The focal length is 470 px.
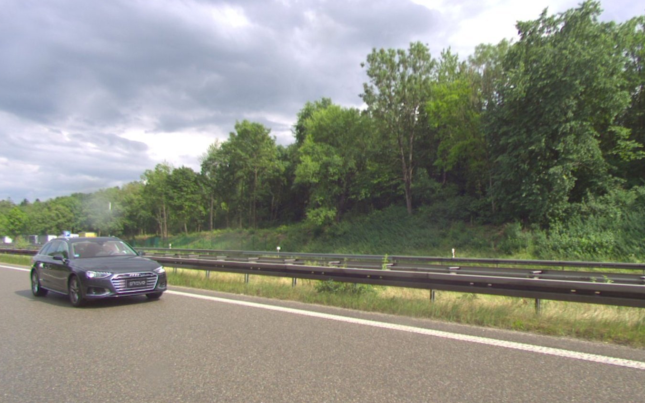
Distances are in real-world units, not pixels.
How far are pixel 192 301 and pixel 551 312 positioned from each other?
7571 millimetres

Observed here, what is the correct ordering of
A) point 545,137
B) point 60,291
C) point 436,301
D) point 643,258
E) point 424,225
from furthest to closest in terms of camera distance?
point 424,225
point 545,137
point 643,258
point 60,291
point 436,301

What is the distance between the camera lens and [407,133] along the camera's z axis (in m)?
47.2

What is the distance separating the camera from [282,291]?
35.6 feet

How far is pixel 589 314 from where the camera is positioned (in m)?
6.90

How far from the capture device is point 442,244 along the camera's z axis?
36.7m

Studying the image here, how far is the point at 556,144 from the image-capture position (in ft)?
103

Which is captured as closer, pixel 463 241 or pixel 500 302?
pixel 500 302

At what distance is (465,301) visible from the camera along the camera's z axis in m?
8.54

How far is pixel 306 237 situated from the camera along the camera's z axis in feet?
168

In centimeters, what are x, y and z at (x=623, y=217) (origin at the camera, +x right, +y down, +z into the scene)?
(1987, 99, 2992)

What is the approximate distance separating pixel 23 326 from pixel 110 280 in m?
2.95

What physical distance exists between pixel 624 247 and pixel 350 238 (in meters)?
23.3

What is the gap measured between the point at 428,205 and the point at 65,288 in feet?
125

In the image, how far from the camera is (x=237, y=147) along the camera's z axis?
219 ft

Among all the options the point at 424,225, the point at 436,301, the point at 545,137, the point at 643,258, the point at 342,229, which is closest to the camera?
the point at 436,301

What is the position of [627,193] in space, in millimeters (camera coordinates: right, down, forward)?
(20762, -557, 30887)

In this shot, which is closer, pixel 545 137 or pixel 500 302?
pixel 500 302

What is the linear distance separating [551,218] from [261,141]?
142 ft

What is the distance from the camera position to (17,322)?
868 cm

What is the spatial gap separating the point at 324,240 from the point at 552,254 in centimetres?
2247

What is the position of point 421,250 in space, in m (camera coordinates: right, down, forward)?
(8.02, 3.81, 37.43)

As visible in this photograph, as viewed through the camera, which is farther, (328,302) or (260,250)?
(260,250)
